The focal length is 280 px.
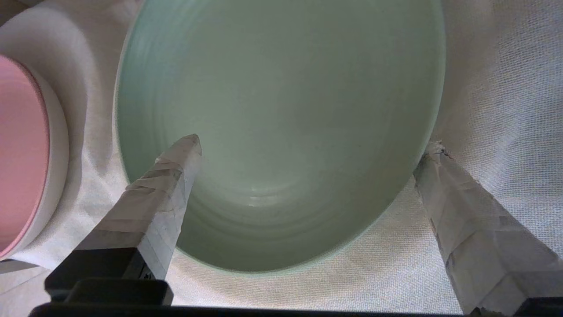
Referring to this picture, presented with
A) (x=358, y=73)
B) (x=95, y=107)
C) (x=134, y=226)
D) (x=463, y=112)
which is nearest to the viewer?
(x=134, y=226)

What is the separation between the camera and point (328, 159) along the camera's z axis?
0.14 metres

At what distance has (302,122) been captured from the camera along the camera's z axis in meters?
0.14

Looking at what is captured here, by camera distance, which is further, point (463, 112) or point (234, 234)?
point (234, 234)

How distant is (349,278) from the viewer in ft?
0.43

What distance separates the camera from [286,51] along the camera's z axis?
0.501 ft

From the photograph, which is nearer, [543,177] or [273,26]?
[543,177]

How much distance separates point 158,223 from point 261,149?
8.1cm

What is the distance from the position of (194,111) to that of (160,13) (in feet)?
0.22

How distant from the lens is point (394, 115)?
0.401 ft

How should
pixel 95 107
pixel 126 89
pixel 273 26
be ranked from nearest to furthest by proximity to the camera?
pixel 273 26
pixel 126 89
pixel 95 107

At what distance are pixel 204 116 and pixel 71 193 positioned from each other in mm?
148

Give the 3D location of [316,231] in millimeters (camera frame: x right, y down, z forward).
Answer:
(16, 35, 137)

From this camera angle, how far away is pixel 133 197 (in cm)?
8.9

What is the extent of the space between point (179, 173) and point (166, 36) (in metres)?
0.12

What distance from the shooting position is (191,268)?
0.17 metres

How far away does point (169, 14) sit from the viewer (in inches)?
7.02

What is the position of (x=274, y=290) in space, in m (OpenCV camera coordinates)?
(-0.005, 0.069, 0.148)

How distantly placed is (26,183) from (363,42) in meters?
0.32

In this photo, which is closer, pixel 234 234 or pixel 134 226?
pixel 134 226

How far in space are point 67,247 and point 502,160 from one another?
305 millimetres

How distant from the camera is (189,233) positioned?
167 millimetres

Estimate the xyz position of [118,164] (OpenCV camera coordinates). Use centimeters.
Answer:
(-12.1, 0.4, 20.5)
